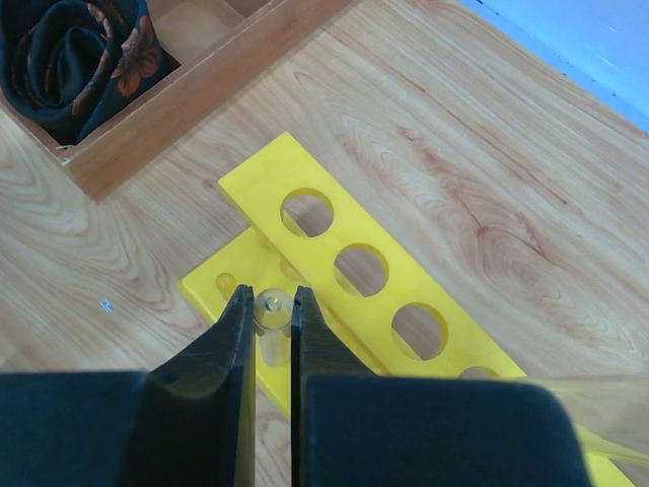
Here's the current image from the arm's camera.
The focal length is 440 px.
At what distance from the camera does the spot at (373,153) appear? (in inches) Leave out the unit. 11.7
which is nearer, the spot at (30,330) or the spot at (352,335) spot at (352,335)
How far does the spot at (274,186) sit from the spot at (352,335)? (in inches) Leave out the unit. 2.6
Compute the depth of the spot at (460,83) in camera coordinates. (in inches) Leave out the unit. 12.9
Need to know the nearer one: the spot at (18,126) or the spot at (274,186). spot at (274,186)
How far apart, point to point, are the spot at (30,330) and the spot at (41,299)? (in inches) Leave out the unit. 0.7
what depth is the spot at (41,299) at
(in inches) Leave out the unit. 9.3
